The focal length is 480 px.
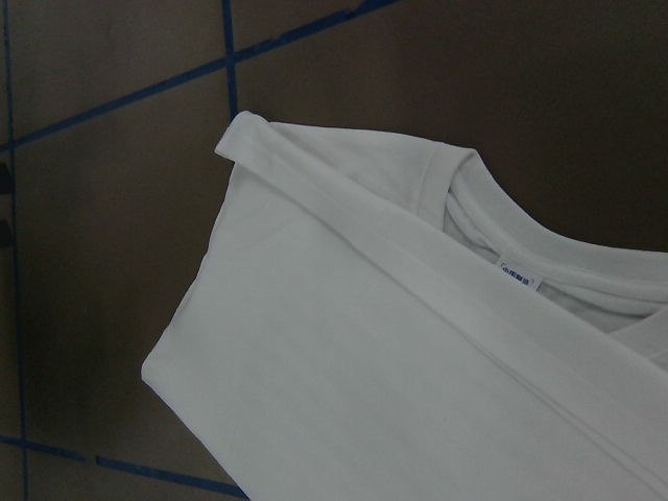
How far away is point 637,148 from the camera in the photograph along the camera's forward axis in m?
0.287

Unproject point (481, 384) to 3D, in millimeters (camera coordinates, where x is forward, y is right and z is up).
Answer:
(329, 100, -93)

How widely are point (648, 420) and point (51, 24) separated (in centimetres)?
73.1

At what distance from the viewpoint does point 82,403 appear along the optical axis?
557 mm

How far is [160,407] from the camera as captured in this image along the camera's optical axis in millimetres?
491

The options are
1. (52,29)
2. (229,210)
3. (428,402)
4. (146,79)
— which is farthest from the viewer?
(52,29)

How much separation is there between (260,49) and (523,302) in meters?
0.306

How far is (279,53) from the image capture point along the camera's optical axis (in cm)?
41.8

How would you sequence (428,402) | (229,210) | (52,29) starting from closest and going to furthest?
(428,402)
(229,210)
(52,29)

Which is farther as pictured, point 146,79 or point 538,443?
point 146,79

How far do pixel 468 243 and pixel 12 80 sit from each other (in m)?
0.649

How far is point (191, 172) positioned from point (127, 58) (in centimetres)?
16.5

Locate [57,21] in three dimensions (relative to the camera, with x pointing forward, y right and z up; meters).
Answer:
(0.592, -0.342, 0.281)

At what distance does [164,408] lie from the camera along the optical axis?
1.603ft

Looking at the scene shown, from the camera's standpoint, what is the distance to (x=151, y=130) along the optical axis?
0.501 meters

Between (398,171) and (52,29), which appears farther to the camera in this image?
(52,29)

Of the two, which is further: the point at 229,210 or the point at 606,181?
the point at 229,210

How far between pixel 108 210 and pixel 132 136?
88 mm

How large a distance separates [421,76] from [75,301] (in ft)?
1.523

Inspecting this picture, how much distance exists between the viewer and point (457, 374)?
1.109 feet

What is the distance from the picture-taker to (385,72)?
0.368 metres

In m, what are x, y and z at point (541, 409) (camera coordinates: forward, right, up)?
(0.310, 0.132, -0.103)

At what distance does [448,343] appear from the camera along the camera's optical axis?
341 millimetres
